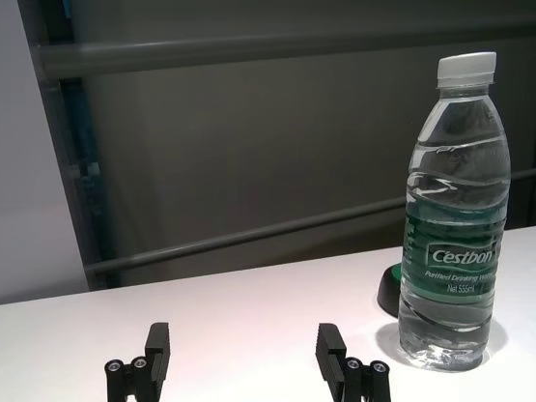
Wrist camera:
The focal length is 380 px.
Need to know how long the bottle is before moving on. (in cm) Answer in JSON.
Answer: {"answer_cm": 22.7}
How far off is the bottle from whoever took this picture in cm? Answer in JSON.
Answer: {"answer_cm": 24.5}
